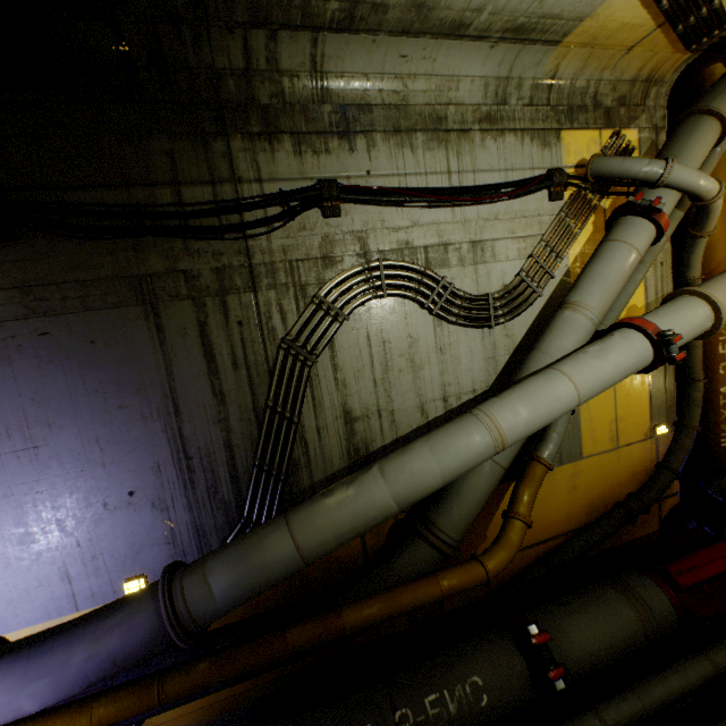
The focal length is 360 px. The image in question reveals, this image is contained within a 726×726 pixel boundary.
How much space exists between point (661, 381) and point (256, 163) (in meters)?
6.42

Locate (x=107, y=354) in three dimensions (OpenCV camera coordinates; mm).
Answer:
(-2494, -83, 3539)

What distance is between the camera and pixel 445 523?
394 centimetres

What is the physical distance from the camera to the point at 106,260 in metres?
3.47

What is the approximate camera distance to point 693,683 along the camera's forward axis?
3.77 meters

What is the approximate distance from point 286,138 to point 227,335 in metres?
2.15

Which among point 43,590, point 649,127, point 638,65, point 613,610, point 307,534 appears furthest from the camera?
point 649,127

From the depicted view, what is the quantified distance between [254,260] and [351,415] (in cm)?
203

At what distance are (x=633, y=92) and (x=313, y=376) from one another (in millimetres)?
5743

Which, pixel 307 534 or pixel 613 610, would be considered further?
pixel 613 610

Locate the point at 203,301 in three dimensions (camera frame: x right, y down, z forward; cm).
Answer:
(-164, -64, 373)

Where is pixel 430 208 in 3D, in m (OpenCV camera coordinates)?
(0.79, -1.82, 4.27)

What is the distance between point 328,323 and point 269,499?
6.72 feet

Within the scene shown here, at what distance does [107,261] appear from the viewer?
347 centimetres

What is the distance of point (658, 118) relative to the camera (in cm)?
512

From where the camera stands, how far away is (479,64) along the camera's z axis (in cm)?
412

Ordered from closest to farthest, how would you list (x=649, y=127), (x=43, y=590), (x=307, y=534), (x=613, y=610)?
(x=307, y=534), (x=43, y=590), (x=613, y=610), (x=649, y=127)

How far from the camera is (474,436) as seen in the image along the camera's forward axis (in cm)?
337

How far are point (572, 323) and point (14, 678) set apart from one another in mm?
5766

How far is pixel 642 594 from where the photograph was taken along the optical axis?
431 cm

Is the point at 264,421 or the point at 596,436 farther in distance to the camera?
the point at 596,436

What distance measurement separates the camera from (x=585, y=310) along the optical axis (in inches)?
165

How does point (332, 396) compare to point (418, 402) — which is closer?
point (332, 396)
